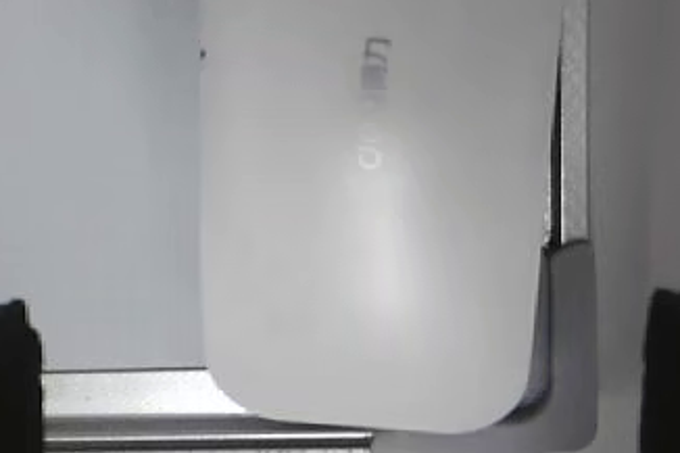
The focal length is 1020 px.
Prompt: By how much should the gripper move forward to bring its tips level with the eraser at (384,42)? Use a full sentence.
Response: The fingertips would draw level with the eraser at (384,42) after a forward move of 0.069 m.

